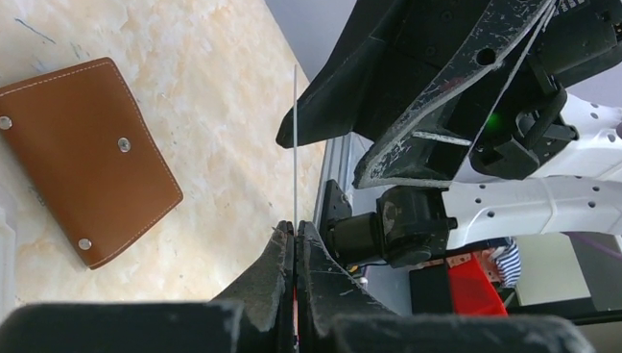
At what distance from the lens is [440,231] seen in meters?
0.453

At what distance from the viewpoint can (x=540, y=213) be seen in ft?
1.464

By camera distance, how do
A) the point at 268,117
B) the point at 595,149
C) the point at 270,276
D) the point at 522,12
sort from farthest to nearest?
the point at 268,117 > the point at 595,149 > the point at 522,12 > the point at 270,276

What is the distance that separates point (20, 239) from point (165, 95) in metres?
0.166

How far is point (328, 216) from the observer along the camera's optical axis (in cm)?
55.1

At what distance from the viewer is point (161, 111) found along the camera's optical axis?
0.323m

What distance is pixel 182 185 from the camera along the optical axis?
0.323 m

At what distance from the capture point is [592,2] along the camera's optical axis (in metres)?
0.241

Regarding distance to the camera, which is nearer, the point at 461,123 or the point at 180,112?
the point at 461,123

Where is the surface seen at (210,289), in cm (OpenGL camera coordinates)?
(-7.8, -8.8, -31.9)

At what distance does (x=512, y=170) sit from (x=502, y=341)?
13.04 inches

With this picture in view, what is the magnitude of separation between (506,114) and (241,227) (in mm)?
239

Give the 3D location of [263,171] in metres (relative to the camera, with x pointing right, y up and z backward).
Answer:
(-0.052, 0.005, -0.448)

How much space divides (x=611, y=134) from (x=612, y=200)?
0.417 feet

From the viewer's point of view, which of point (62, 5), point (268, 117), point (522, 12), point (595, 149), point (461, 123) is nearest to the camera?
point (522, 12)

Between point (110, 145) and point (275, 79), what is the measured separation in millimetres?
329

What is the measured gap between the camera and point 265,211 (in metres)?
0.428

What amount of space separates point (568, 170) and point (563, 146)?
0.144 ft

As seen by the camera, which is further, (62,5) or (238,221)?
(238,221)

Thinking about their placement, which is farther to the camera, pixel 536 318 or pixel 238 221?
pixel 238 221

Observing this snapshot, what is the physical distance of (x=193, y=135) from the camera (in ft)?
1.157

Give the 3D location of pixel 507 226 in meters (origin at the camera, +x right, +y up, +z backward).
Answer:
(0.213, -0.054, -0.458)

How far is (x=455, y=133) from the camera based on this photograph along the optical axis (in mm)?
210
